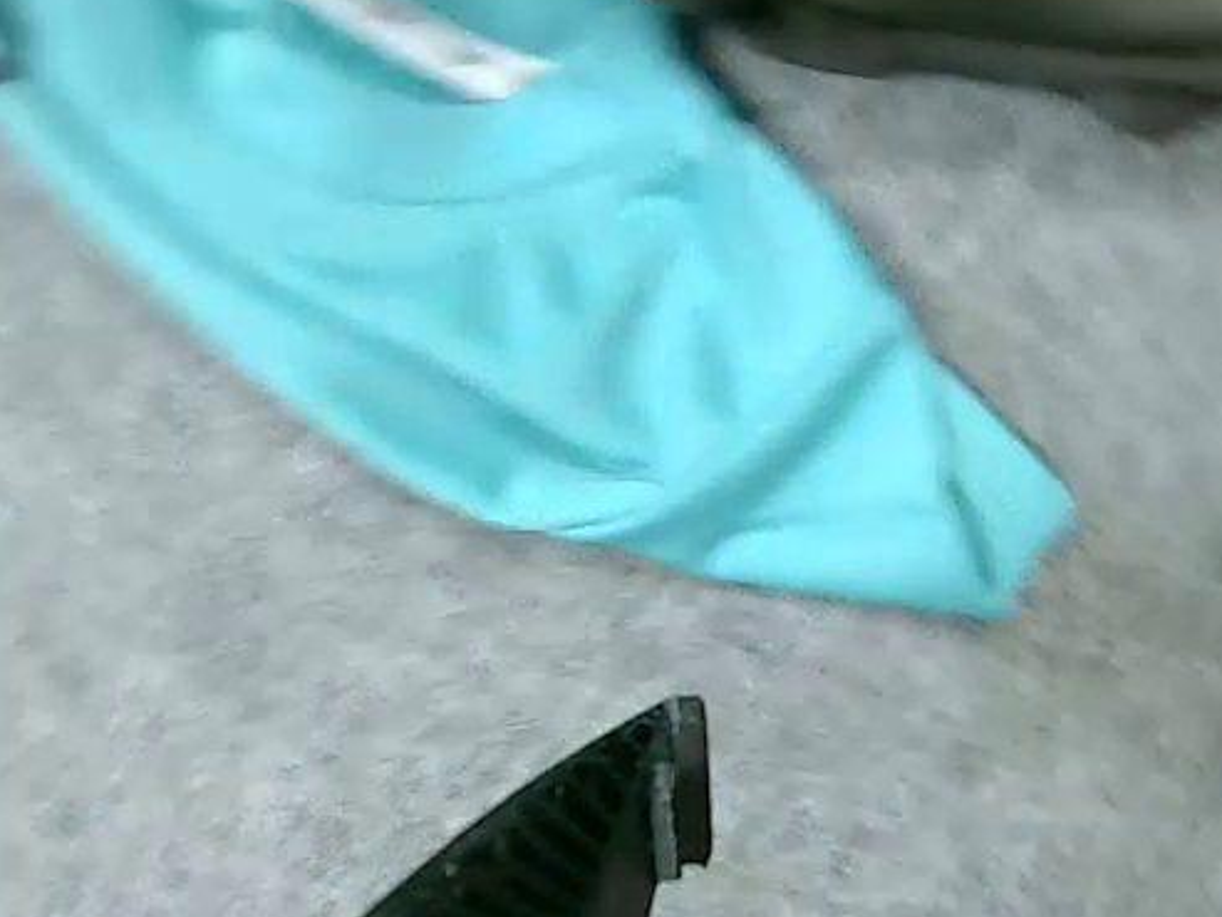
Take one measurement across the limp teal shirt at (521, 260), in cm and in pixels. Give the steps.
Actual span: about 8.9 cm
Edge pixels: (372, 462), (675, 53)
Apparent span = sqrt((675 - 372)^2 + (462 - 53)^2) = 509 px
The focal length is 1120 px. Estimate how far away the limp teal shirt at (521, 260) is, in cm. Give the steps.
Distance = focal length * actual span / apparent span = 1120 * 8.9 / 509 = 19.6 cm
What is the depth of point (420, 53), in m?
0.194
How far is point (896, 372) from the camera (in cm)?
20.5
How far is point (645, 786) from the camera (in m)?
0.117
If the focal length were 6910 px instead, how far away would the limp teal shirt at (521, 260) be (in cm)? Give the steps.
Distance = focal length * actual span / apparent span = 6910 * 8.9 / 509 = 120.8 cm
